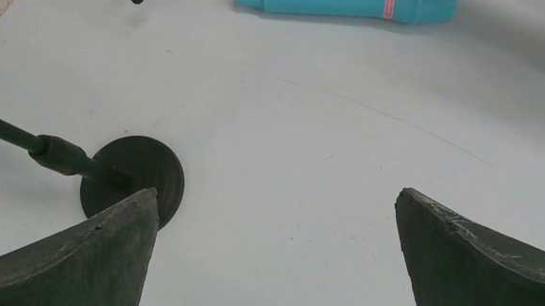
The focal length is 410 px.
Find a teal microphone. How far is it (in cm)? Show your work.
Position in the image: (410, 1)
Edges: (235, 1), (456, 1)
Size in the image = 456 - 235 = 221 px
True size ~ 23.5 cm
Depth = focal length * true size / size in the image = 410 * 23.5 / 221 = 43.6 cm
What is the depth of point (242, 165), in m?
0.425
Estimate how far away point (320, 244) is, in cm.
39.3
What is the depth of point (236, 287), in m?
0.392
